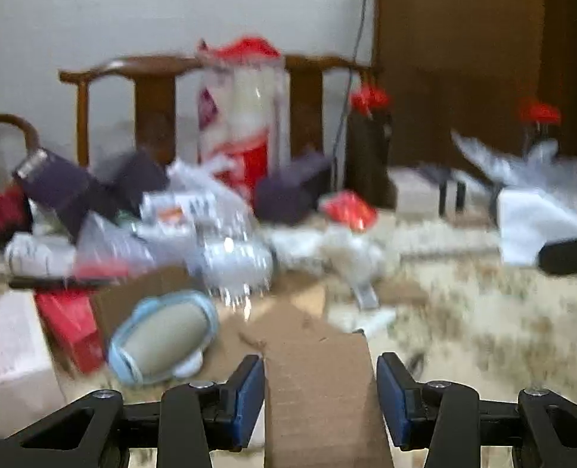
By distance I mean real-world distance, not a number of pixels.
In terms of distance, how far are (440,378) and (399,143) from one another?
50.74 inches

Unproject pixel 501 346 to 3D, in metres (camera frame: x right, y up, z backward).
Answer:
(0.173, -0.091, -0.326)

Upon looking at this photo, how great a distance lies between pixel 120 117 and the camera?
1347 mm

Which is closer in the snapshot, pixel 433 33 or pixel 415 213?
pixel 415 213

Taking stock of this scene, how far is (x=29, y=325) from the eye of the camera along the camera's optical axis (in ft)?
0.884

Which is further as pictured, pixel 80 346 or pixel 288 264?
pixel 288 264

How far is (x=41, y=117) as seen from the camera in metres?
1.282

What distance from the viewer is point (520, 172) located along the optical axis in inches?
21.07

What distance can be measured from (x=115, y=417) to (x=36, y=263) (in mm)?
384

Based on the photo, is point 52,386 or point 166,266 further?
point 166,266

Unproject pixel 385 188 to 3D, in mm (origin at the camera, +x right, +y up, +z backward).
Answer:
(140, 66, -630)

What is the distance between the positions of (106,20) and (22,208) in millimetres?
1004

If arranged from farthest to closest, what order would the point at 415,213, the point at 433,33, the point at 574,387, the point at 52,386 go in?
the point at 433,33 > the point at 415,213 > the point at 574,387 > the point at 52,386

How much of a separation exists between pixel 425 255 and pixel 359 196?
0.583ft

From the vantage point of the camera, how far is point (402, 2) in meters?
1.279

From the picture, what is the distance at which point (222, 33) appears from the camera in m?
1.330

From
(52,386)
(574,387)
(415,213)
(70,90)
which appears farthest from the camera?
(70,90)

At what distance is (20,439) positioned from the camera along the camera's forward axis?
72 millimetres

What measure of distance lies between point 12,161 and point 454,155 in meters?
1.388

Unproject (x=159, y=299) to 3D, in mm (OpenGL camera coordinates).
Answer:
(-92, -46, -305)

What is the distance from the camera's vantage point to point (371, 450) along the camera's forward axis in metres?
0.113

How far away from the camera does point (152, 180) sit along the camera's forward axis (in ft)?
1.569

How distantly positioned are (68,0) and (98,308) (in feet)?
4.325
